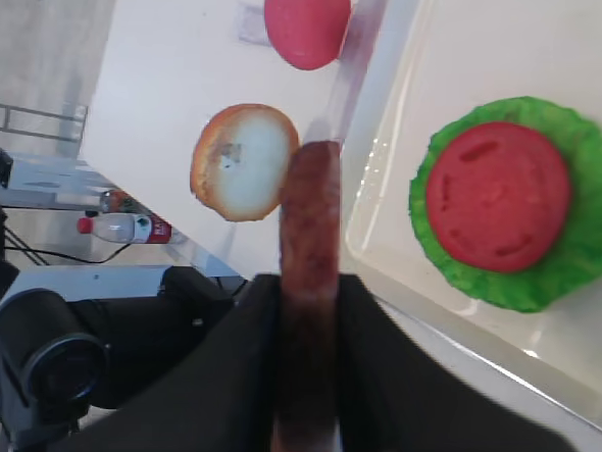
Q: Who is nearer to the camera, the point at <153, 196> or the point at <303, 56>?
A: the point at <303, 56>
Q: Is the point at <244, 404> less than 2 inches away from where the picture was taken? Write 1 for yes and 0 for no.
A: 0
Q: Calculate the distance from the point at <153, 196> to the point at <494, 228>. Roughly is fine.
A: 17 inches
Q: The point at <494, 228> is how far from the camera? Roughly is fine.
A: 11 inches
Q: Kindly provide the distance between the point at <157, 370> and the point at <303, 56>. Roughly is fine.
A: 12 inches
